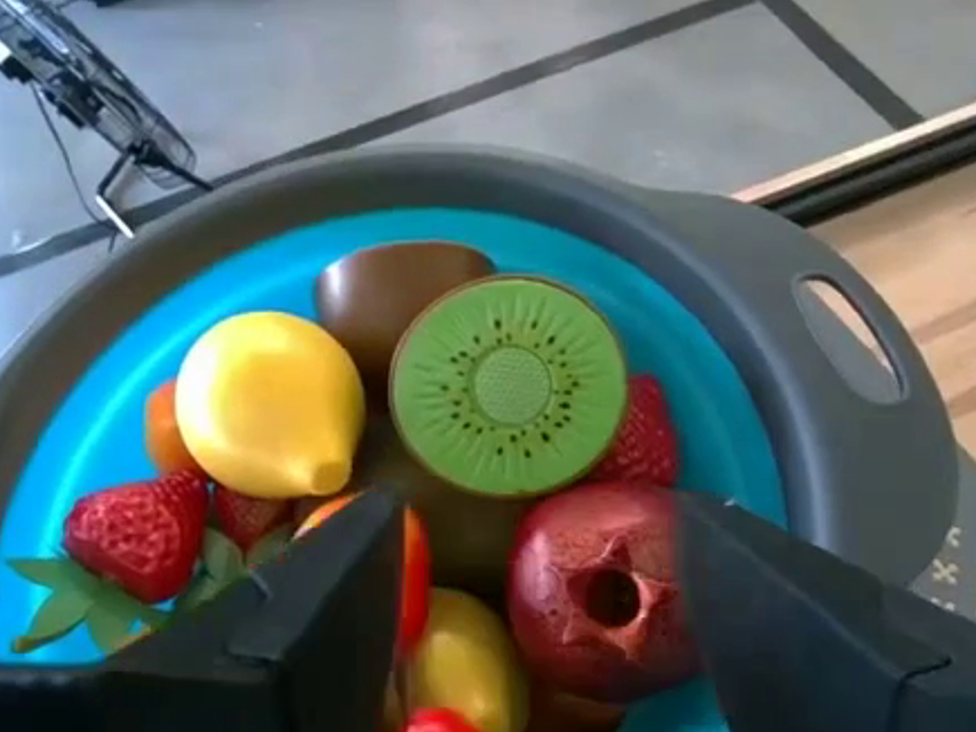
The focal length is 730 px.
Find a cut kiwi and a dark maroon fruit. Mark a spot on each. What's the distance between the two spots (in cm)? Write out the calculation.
Cut kiwi: at (510, 380), depth ≈ 15.6 cm
Dark maroon fruit: at (604, 593), depth ≈ 14.1 cm
Gap across the image ≈ 4.5 cm
Depth gap = 15.6 - 14.1 = 1.5 cm
Straight-line distance = √(gap across the image² + depth gap²) = √(4.5² + 1.5²) = 4.7 cm
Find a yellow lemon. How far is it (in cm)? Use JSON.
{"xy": [268, 405], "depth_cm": 15.6}
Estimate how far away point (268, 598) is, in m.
0.069
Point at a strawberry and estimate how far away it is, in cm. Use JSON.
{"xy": [140, 535], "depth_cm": 16.4}
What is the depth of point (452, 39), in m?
2.025
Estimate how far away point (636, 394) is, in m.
0.179
